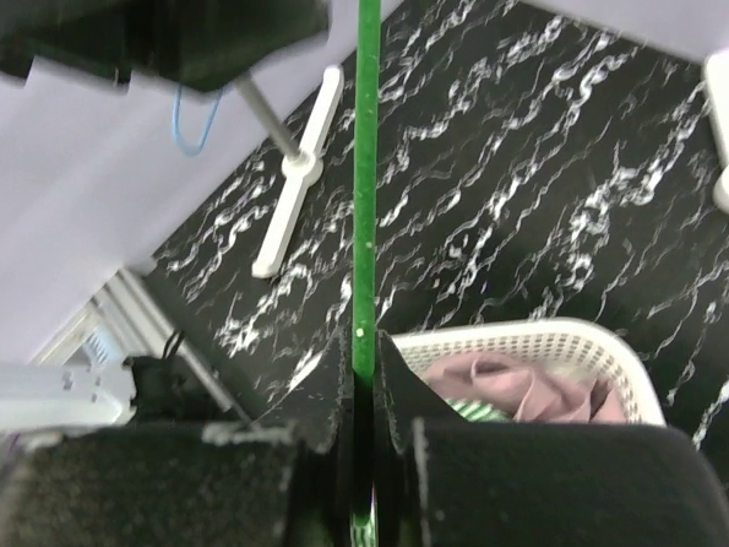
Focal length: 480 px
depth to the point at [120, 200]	73 centimeters.
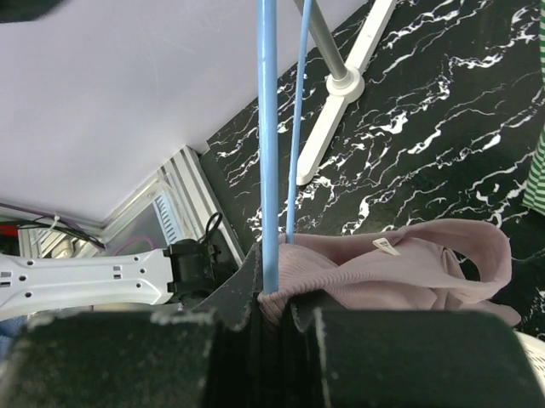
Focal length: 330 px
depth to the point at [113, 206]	75 centimeters.
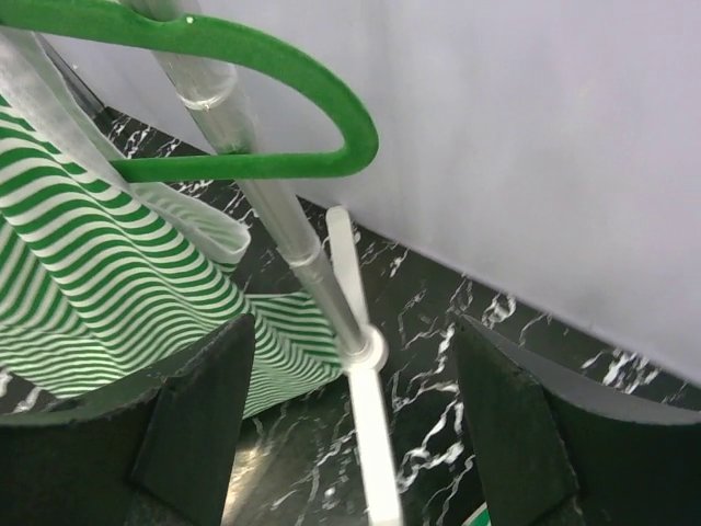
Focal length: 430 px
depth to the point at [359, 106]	13 centimeters.
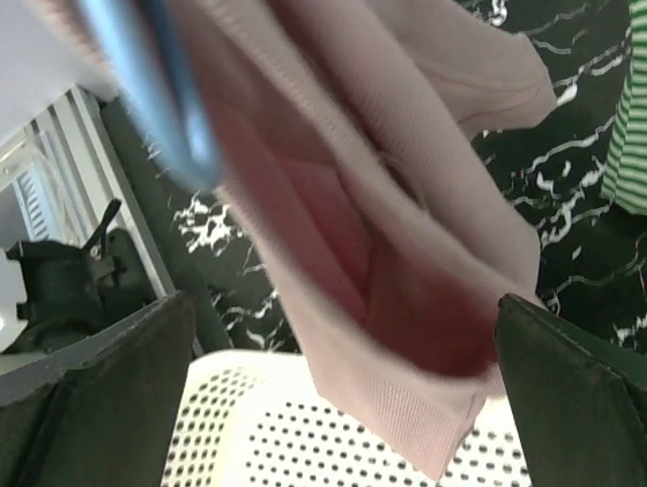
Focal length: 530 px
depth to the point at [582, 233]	40 centimeters.
